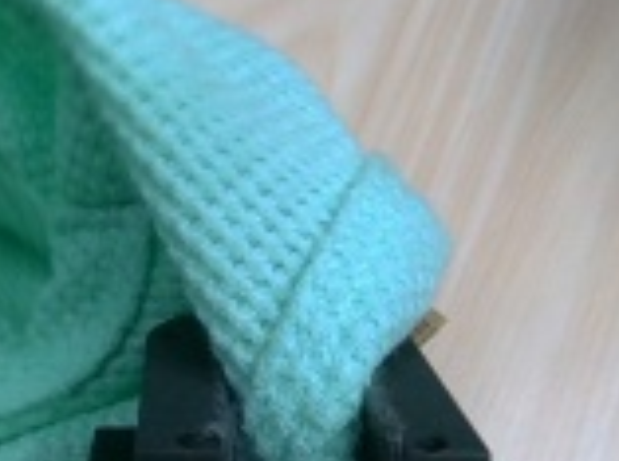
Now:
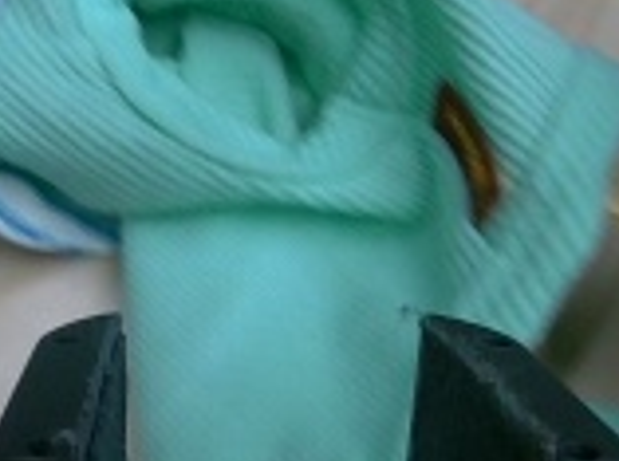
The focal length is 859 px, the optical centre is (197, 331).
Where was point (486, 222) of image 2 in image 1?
moved
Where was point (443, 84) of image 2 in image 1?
moved
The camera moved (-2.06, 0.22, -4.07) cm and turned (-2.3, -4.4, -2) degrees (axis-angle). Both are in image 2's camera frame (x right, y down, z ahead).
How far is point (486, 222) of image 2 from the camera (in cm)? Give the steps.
In image 1: it moved, so can't triangulate
Depth by eye ≈ 15.9 cm
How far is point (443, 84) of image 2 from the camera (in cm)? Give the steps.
In image 1: it moved, so can't triangulate
Depth by eye ≈ 16.9 cm
